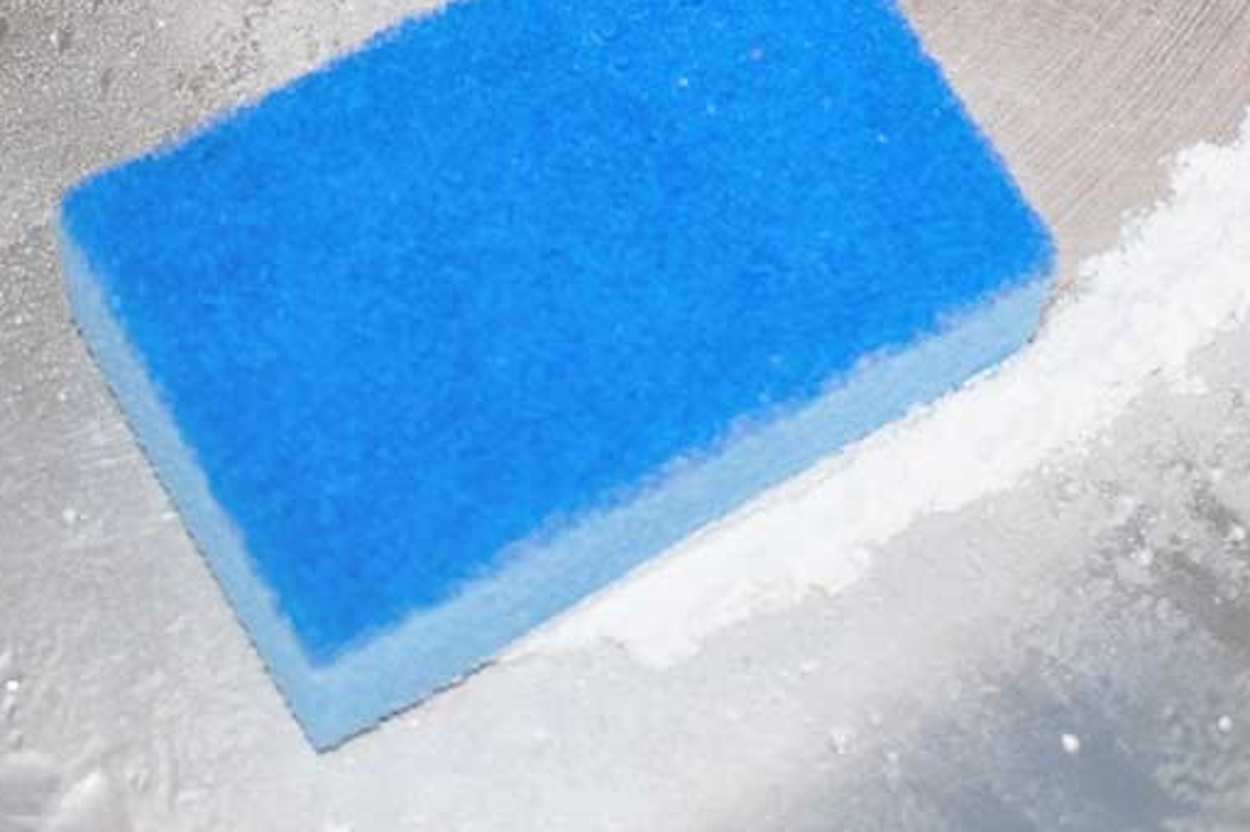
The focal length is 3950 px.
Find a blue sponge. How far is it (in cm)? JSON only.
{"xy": [549, 287], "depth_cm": 46.6}
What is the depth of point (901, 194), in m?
0.47
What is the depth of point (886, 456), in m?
0.48
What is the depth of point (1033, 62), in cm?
50.4
